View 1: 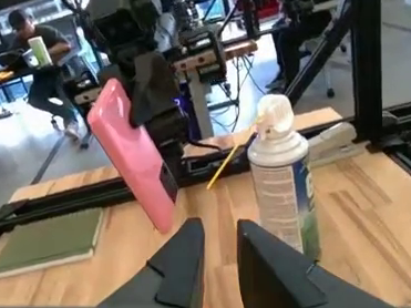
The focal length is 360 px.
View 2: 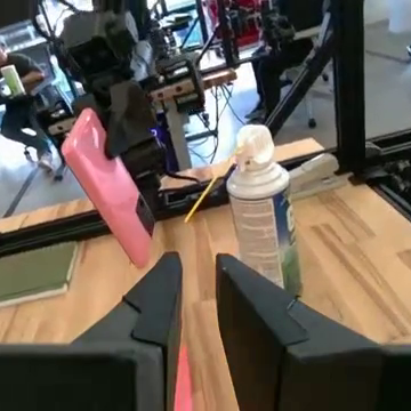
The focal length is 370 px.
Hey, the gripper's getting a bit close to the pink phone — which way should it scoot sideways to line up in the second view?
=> Left
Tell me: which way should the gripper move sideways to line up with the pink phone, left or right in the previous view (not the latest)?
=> Left
